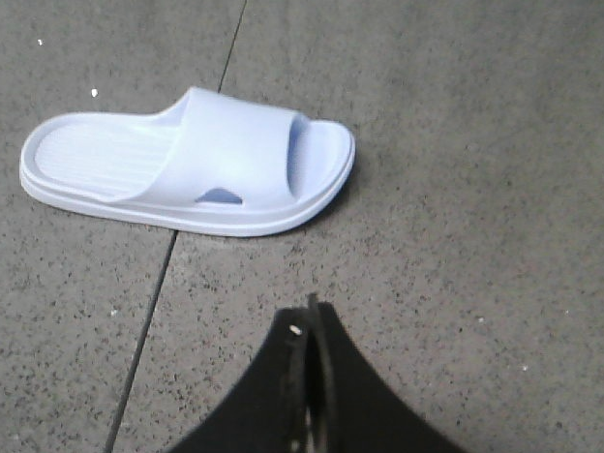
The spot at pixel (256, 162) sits 31.1 centimeters from the camera.
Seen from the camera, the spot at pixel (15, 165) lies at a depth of 36.7 centimeters.
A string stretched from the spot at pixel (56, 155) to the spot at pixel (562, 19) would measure 49.6 centimeters.
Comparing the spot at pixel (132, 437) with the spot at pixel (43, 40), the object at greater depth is the spot at pixel (43, 40).
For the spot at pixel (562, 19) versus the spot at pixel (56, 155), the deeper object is the spot at pixel (562, 19).
